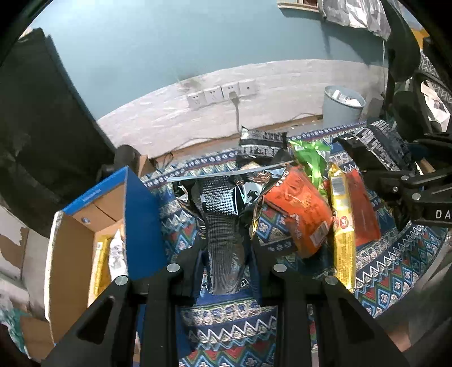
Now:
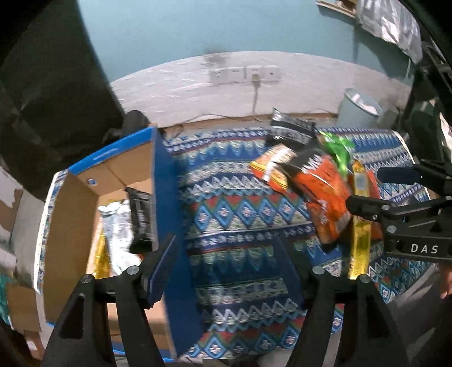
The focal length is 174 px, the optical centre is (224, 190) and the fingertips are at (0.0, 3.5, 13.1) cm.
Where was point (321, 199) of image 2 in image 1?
[292, 213]
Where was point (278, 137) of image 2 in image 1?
[248, 156]
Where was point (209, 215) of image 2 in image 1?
[187, 243]
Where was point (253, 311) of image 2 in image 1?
[235, 330]
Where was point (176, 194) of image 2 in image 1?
[159, 226]
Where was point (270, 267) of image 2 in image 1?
[249, 287]
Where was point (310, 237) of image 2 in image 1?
[291, 252]
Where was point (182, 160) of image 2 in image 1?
[162, 192]
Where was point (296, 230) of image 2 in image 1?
[275, 247]
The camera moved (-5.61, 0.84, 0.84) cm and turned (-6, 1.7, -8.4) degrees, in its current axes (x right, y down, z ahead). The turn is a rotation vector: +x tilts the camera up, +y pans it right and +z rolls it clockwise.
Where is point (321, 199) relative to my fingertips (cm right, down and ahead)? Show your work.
In image 1: (292, 213)
Lens distortion: too large to triangulate
Estimated depth ≈ 21.8 cm
Right of the camera ≈ 13.6 cm
Down from the camera ≈ 1.3 cm
Offset = (right, down, depth) - fingertips = (13.6, 1.3, 21.8) - (0.0, 3.5, 13.1) = (13.6, -2.2, 8.7) cm
Between the fingers? no
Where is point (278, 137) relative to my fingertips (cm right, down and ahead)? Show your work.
In image 1: (248, 156)
Lens distortion: too large to triangulate
Estimated depth ≈ 30.8 cm
Right of the camera ≈ 10.2 cm
Down from the camera ≈ -9.9 cm
Offset = (right, down, depth) - fingertips = (10.2, -9.9, 30.8) - (0.0, 3.5, 13.1) = (10.2, -13.4, 17.7) cm
Between the fingers? no
